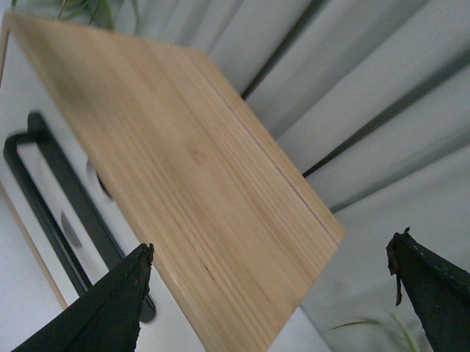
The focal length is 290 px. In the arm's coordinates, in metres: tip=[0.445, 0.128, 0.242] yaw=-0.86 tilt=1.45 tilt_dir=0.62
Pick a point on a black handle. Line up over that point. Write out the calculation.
Black handle: pixel (40, 135)
Spot straight below the gripper: (134, 347)
Gap right in the picture ≈ -0.118 m
Gap up in the picture ≈ 0.157 m
Picture right, in the arm's axes = (cos(yaw), sin(yaw)) = (cos(-0.86), sin(-0.86)) = (0.652, -0.758)
Picture up, in the arm's axes = (-sin(yaw), cos(yaw)) = (0.758, 0.652)
Move = gap right × picture right + gap up × picture up = -0.118 × (0.652, -0.758) + 0.157 × (0.758, 0.652) = (0.042, 0.192) m
Target = tip + move = (0.445, 0.128) + (0.042, 0.192) = (0.487, 0.320) m
Distance to move = √(0.042² + 0.192²) = 0.197 m
Lined up to begin with (within 0.02 m)? 0.197 ≥ 0.02, so no
